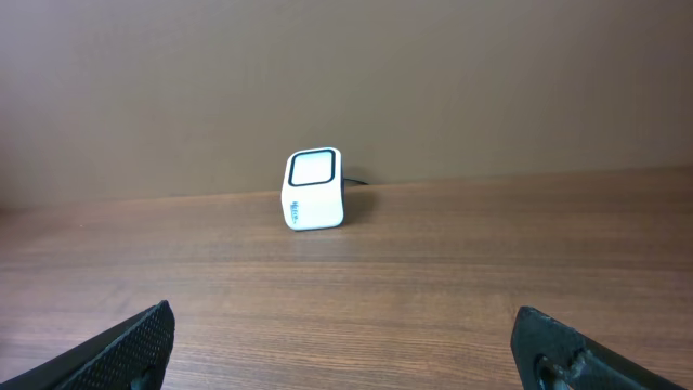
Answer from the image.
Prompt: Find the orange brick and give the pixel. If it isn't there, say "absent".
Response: absent

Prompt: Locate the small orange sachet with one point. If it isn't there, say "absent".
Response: absent

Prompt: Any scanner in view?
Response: Yes

